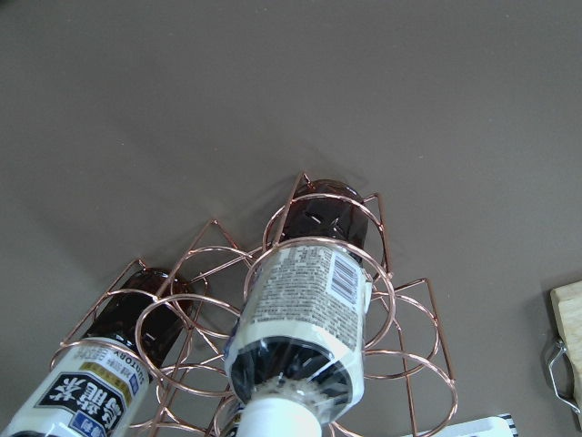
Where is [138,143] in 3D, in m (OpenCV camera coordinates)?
(-0.118, -0.057, 0.325)

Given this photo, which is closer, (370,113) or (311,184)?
(370,113)

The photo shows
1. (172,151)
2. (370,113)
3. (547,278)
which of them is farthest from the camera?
(547,278)

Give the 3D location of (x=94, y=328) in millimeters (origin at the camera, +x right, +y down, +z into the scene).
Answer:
(-144, 81, 306)

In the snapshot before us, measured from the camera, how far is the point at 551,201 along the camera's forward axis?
1.086 ft

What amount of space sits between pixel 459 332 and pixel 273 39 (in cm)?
31.5

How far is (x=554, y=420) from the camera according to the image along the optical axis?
0.467 meters

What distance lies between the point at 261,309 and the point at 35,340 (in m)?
0.377

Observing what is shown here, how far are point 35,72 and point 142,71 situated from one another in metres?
0.079

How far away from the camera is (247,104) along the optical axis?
11.98 inches

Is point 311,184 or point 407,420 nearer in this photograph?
point 311,184

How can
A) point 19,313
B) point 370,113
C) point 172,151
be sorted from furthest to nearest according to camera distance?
1. point 19,313
2. point 172,151
3. point 370,113

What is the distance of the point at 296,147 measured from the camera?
0.319 m

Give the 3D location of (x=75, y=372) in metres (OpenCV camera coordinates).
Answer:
(-0.137, 0.098, 0.265)

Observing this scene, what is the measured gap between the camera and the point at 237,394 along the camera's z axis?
7.24 inches

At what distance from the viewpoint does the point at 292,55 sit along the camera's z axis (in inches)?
11.24

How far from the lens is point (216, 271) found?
38.5cm

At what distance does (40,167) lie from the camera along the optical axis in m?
0.340

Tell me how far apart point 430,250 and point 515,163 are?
9.6 centimetres

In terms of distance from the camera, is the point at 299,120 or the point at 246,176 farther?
the point at 246,176

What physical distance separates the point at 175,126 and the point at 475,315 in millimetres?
316

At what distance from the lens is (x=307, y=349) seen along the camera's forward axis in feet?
0.554

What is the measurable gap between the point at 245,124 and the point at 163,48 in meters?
0.075
